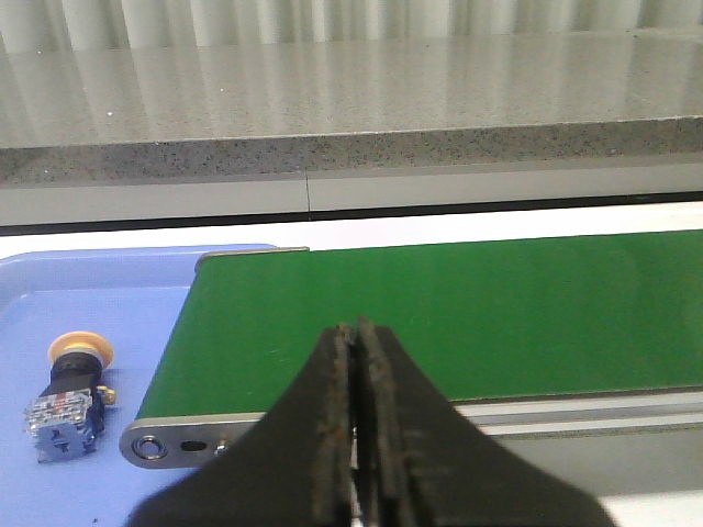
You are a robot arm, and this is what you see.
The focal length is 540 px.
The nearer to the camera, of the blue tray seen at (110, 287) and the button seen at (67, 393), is the button.
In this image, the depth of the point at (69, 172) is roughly 53.2 cm.
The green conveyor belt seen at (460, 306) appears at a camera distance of 31.1 cm.
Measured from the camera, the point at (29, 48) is 93.3 cm away.
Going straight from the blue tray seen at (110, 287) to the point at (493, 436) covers 34.1 cm.
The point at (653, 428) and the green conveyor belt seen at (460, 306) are 10.9 cm apart.
